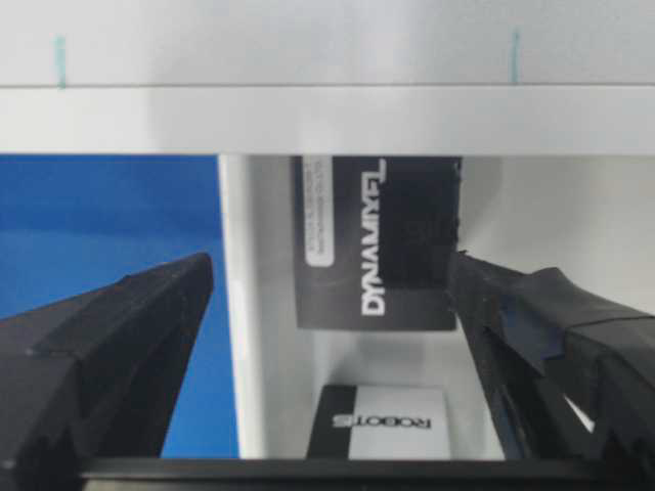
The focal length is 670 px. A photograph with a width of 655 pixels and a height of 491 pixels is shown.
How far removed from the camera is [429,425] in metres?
0.238

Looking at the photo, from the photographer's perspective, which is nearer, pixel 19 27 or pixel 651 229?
pixel 19 27

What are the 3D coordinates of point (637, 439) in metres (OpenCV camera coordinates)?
(0.039, 0.023, 0.082)

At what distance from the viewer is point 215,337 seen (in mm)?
262

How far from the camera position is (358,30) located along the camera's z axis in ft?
0.471

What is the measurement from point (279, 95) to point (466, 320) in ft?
0.215

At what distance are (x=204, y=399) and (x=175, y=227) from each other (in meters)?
0.074

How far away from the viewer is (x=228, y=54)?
0.148 m

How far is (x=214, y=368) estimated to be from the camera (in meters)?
0.268

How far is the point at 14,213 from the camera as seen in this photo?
0.252 m

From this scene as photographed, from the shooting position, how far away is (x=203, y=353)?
10.46 inches

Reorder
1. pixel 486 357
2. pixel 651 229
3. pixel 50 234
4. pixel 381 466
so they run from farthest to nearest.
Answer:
1. pixel 50 234
2. pixel 651 229
3. pixel 486 357
4. pixel 381 466

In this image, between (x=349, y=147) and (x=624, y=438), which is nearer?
(x=624, y=438)

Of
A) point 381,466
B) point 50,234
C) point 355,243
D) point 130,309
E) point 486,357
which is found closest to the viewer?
point 381,466

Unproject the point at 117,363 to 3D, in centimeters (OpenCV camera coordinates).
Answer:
(-3.2, 1.7, 10.2)

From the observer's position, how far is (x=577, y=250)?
0.234 meters

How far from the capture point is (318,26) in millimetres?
144

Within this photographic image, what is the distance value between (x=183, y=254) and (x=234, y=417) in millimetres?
73

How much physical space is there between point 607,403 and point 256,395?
15.4 centimetres

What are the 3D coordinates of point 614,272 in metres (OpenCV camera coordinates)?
(0.103, 0.006, 0.236)

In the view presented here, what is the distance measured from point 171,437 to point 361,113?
0.614 feet

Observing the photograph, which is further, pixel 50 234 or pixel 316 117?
pixel 50 234

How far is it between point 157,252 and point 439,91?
0.143 meters
